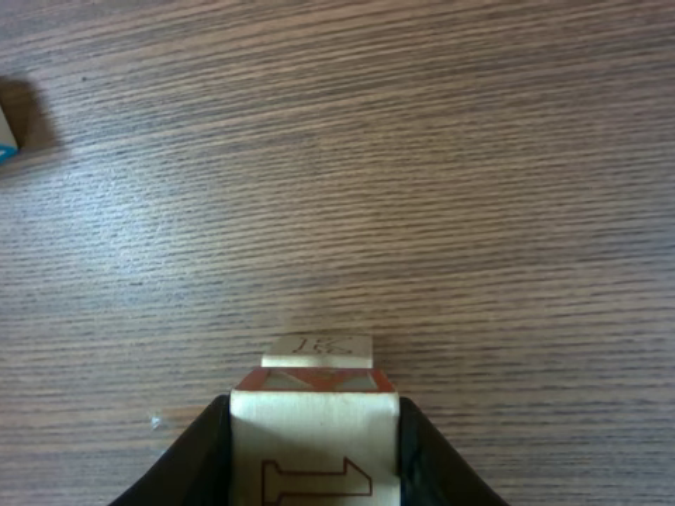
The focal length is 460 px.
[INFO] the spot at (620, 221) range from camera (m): 0.14
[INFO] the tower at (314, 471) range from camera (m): 0.08
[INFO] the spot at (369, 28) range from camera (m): 0.15
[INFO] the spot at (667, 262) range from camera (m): 0.14
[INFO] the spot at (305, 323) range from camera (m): 0.15
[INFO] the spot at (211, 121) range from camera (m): 0.15
